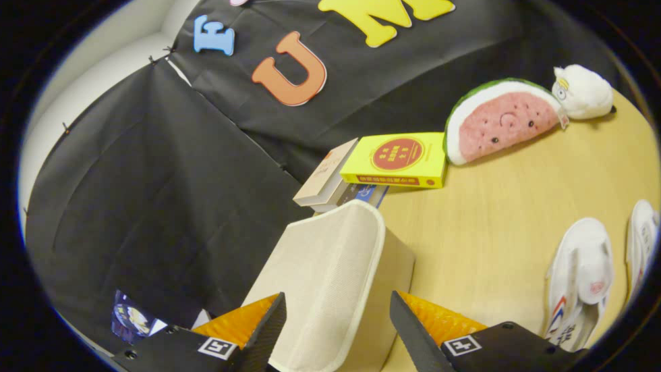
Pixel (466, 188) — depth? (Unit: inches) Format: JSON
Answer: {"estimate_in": 15.0}
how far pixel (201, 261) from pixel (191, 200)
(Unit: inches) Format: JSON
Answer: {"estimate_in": 13.1}
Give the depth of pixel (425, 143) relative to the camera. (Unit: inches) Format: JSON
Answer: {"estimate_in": 19.3}
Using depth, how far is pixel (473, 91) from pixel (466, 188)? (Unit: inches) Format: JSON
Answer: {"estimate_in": 9.5}
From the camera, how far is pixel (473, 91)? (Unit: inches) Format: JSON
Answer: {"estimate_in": 13.5}
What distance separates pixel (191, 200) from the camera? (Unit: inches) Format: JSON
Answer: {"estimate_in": 33.8}
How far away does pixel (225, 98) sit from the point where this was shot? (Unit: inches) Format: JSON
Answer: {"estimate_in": 36.5}
